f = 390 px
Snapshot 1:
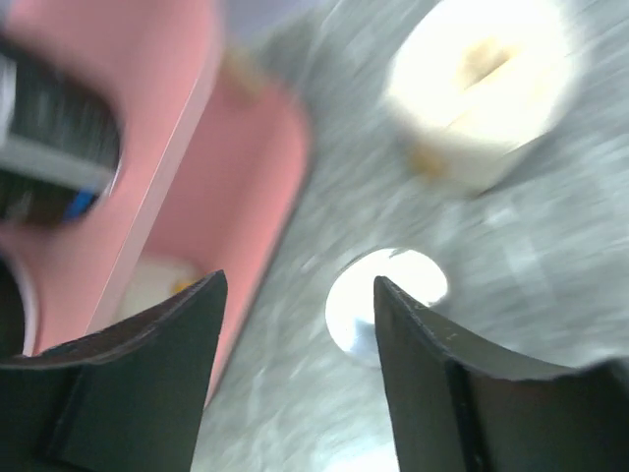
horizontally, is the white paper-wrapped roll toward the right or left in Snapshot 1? right
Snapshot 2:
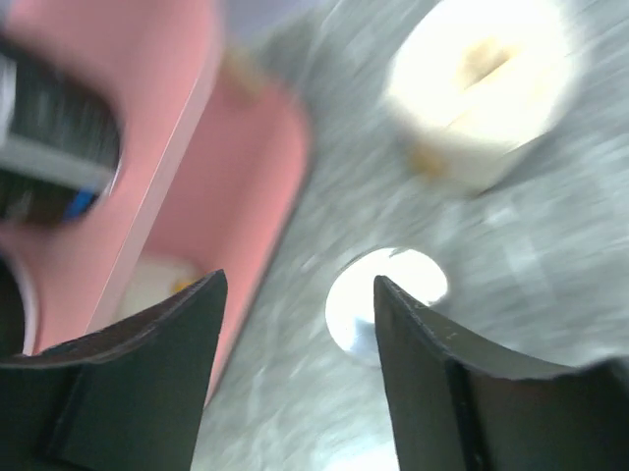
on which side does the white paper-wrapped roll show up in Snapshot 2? right
